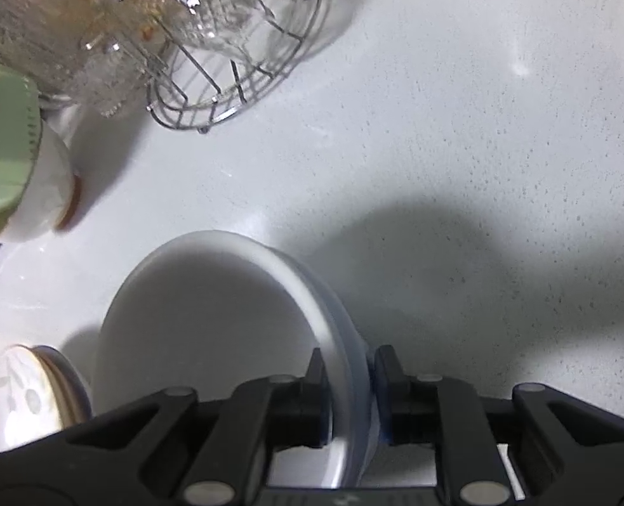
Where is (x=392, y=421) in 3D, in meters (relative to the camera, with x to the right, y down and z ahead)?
(0.017, 0.036, 0.095)

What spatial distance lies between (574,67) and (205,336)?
211 millimetres

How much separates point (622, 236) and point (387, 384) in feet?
0.42

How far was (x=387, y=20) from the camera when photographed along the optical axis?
0.26 m

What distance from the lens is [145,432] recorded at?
75 mm

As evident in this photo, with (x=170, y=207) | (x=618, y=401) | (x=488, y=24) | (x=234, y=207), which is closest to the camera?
(x=618, y=401)

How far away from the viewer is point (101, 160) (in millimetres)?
387

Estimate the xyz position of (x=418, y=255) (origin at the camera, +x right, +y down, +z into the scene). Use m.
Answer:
(0.048, 0.001, 0.209)

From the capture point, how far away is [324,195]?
0.808ft

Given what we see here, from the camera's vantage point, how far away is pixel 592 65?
18.6cm

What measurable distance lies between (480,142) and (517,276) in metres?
0.07

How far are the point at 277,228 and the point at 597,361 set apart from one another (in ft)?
0.57

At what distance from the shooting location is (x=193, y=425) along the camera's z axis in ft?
0.28

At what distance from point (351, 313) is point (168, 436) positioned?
5.91 inches

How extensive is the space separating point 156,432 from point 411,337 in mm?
144

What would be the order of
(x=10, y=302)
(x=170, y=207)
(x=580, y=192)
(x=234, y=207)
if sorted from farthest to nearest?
(x=10, y=302), (x=170, y=207), (x=234, y=207), (x=580, y=192)

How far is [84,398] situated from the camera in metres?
0.25

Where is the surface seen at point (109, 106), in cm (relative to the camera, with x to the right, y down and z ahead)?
(-18.2, -12.8, 37.6)

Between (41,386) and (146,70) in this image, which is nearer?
(41,386)

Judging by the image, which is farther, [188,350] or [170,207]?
[170,207]

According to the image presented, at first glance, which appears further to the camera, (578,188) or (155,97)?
(155,97)

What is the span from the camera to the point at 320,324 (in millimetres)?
118

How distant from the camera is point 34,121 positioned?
322 millimetres
